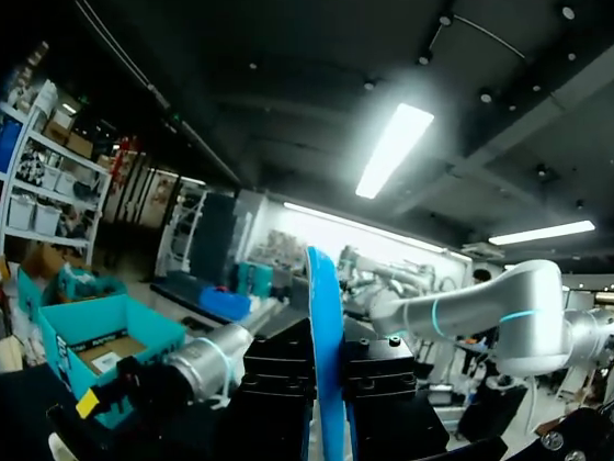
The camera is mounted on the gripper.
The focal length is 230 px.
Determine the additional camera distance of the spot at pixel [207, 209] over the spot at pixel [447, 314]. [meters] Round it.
1.6 m.
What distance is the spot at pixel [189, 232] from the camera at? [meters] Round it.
4.2 m.
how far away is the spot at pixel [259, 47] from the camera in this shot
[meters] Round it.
2.1 m.
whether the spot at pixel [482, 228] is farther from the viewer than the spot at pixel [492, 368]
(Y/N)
Y.
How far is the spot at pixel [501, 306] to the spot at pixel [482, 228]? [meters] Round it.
5.1 m.
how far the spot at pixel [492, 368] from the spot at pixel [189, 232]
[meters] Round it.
5.1 m.
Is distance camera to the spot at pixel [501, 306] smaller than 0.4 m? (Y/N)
Y.
